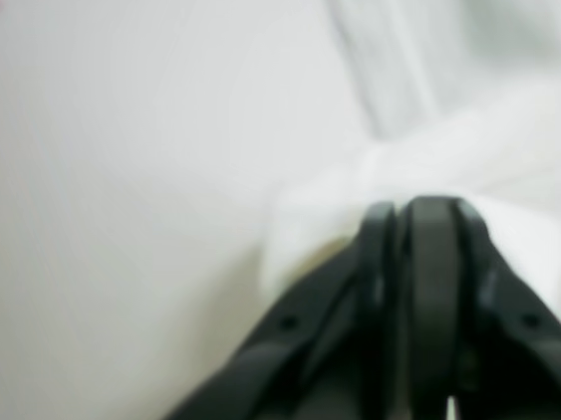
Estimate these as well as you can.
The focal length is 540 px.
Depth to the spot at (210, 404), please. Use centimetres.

Depth: 7.0 cm.

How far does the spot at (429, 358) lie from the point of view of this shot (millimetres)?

I'd estimate 88 mm.

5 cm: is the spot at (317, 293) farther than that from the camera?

Yes.

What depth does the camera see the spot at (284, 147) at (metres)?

Roughly 0.207 m.

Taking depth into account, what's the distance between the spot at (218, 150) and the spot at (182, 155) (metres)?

Roughly 0.019 m.

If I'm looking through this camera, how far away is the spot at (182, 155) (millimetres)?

That's 240 mm.

